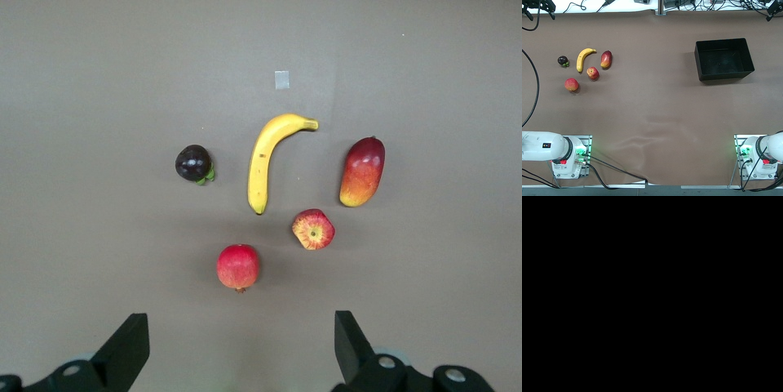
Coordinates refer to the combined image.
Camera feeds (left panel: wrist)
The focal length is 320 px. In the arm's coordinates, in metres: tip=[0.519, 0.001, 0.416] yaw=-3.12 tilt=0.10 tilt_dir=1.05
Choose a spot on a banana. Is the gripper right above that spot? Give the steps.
Banana: pixel (262, 163)
Going straight down, the gripper lands at: (270, 192)
Gap right in the picture ≈ -0.011 m
Gap up in the picture ≈ 0.056 m
Picture right, in the arm's axes = (cos(yaw), sin(yaw)) = (cos(-3.12), sin(-3.12)) = (-1.000, -0.022)
Picture up, in the arm's axes = (-sin(yaw), cos(yaw)) = (0.022, -1.000)
Move = gap right × picture right + gap up × picture up = -0.011 × (-1.000, -0.022) + 0.056 × (0.022, -1.000) = (0.012, -0.056) m
Goal = tip + move = (0.519, 0.001) + (0.012, -0.056) = (0.531, -0.055) m
Distance to move = √(0.012² + (-0.056)²) = 0.057 m
Lined up (within 0.02 m)? 0.057 ≥ 0.02, so no
